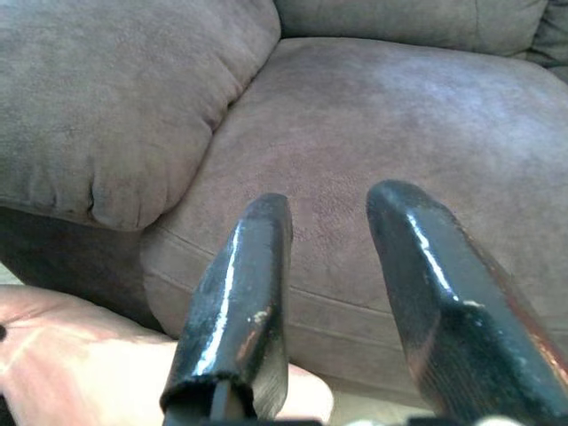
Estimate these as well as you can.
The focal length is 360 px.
Operator: How far from the camera would you say pixel (114, 69) is, in metres? Round it.
Robot: 0.28 m
Operator: I'd like to know which is nearer the camera: pixel (191, 161) or pixel (326, 378).
Robot: pixel (191, 161)
Operator: What's the camera depth reading for pixel (171, 73), in metres? Round it.
Robot: 0.32 m
Operator: Pixel (52, 359) is how far from the camera, in metres? Round it.
Robot: 0.35 m
Operator: Give me the direct distance from pixel (191, 161) to pixel (114, 69). Measure in metres. Round it.
Robot: 0.09 m
